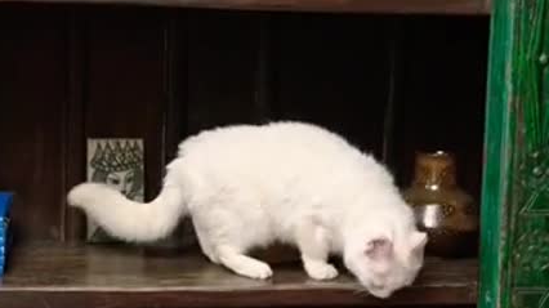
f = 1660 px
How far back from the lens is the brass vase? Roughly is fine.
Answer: 2.6 m
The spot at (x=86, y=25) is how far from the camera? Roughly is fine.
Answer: 2.7 m
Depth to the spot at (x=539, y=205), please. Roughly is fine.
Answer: 2.4 m
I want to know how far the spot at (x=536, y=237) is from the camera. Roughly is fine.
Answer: 2.4 m
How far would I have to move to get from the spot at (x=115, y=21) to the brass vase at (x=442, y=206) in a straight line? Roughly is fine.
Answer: 0.6 m
